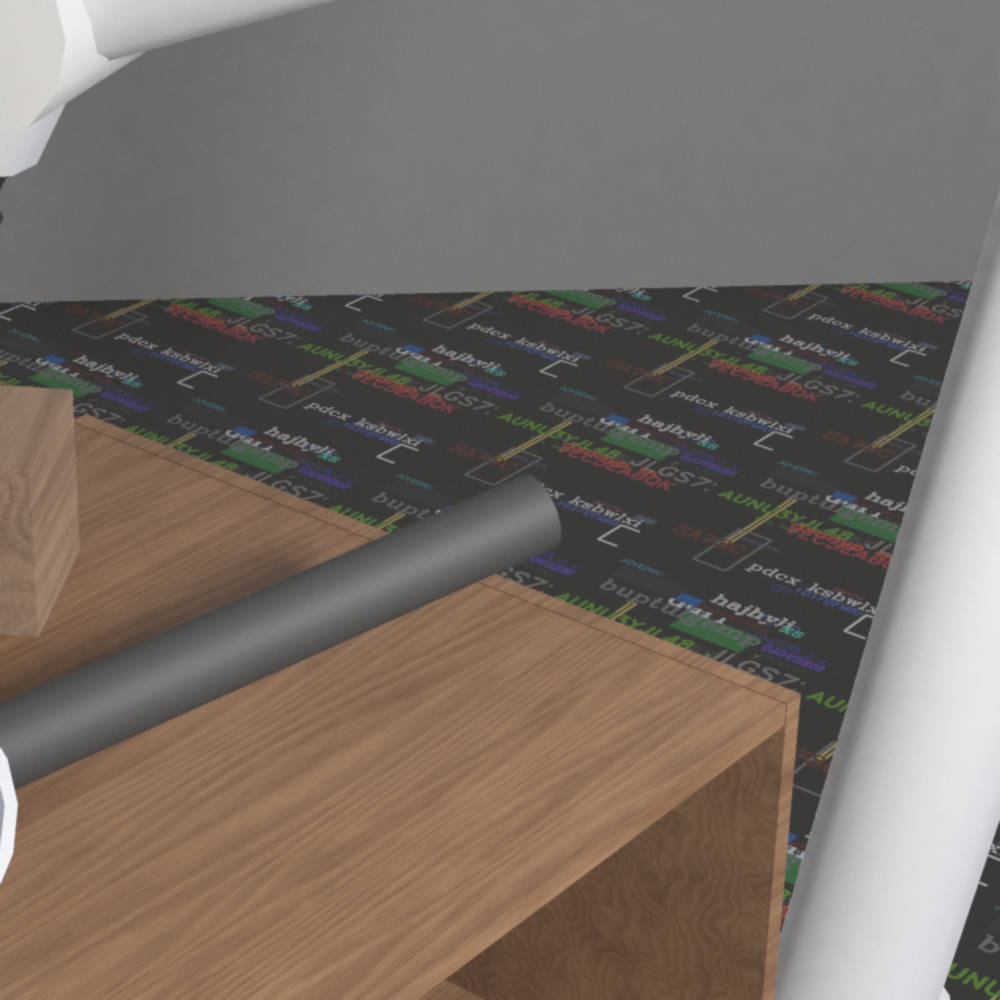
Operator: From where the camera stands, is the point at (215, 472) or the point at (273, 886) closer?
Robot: point at (273, 886)
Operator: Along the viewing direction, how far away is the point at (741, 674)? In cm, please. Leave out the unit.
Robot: 84
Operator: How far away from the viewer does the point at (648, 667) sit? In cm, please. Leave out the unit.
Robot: 84
